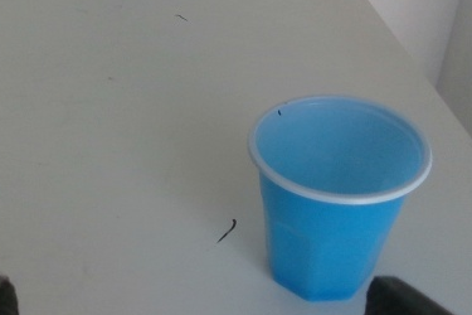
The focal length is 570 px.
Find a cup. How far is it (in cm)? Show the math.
Location: (340, 154)
Edge pixels: (272, 270), (369, 100)
Size in pixels = √((369 − 272)² + (270 − 100)²) = 196 px
Physical size ≈ 8.8 cm
Depth = focal length × physical size / size in pixels = 570 × 8.8 / 196 = 25.6 cm
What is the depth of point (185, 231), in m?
0.30
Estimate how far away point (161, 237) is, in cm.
30.0
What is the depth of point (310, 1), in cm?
51.8
